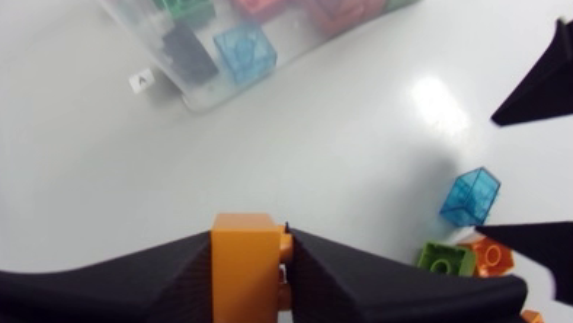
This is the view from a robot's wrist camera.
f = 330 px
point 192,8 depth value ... 115 millimetres
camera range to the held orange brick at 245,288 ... 91 millimetres
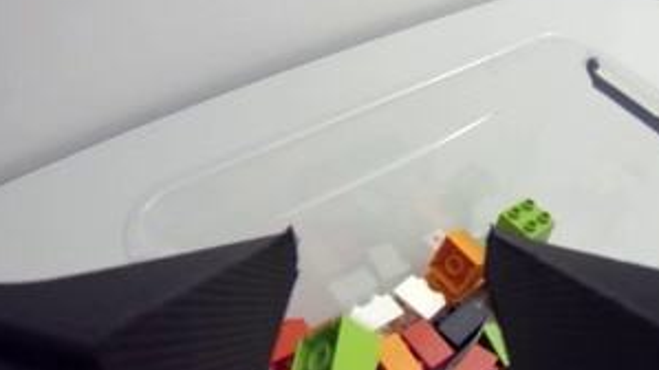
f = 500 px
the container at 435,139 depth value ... 270 millimetres
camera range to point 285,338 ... 282 millimetres
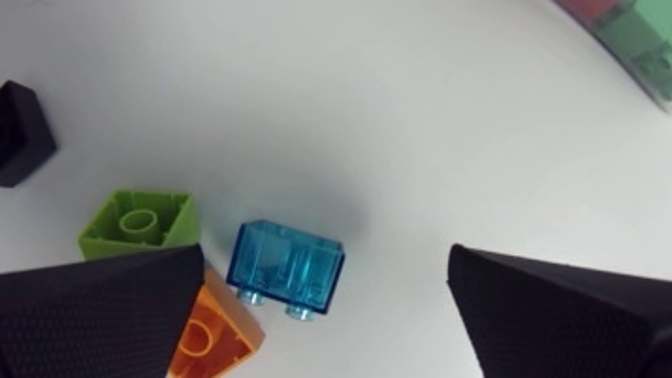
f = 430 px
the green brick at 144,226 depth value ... 137 millimetres
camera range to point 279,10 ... 155 millimetres
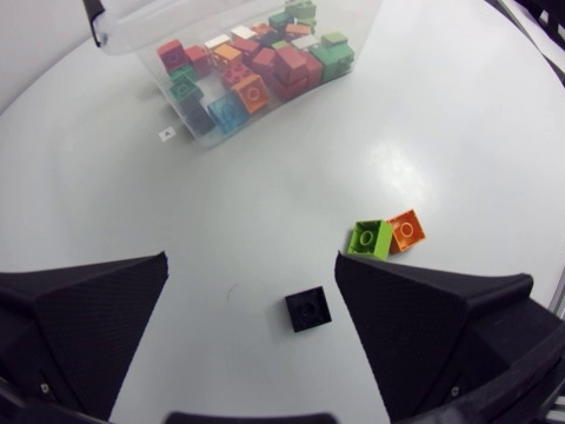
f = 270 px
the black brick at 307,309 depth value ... 208 millimetres
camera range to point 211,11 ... 112 millimetres
